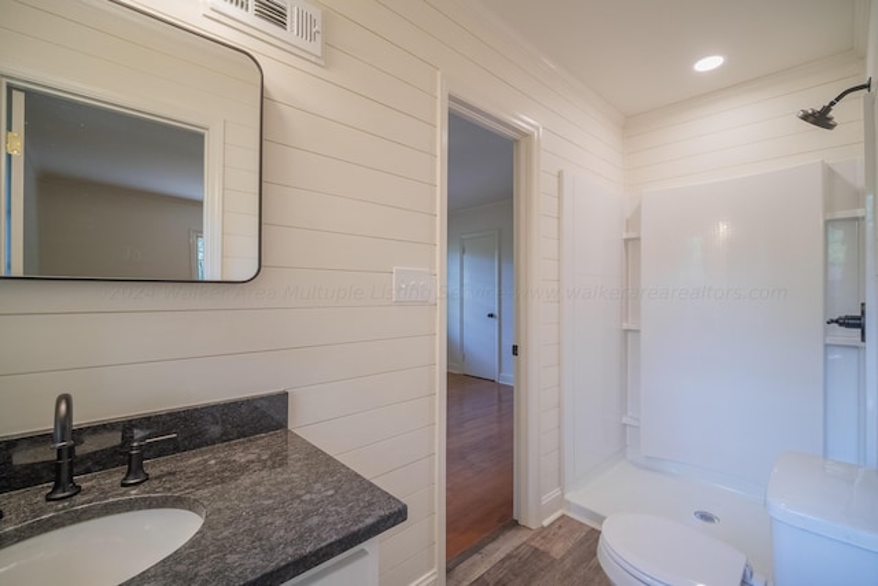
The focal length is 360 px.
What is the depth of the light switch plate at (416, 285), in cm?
146.8
